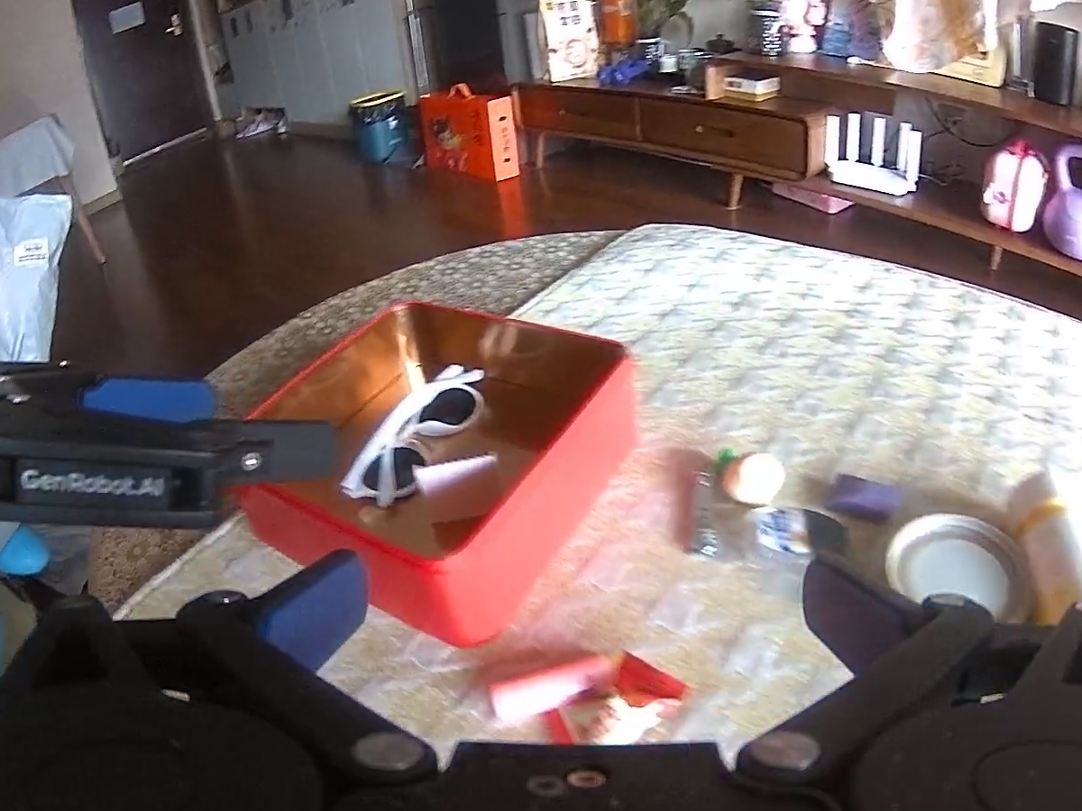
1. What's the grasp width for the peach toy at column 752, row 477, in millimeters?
Around 38 mm.
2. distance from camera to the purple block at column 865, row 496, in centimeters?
Around 33.7 cm.
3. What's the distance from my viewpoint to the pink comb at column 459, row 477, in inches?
Around 13.3 in.
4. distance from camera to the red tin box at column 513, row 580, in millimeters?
Around 308 mm.
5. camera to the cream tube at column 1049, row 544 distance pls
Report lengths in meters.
Around 0.263 m.
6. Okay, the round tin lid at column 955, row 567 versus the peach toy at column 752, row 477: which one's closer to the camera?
The round tin lid.
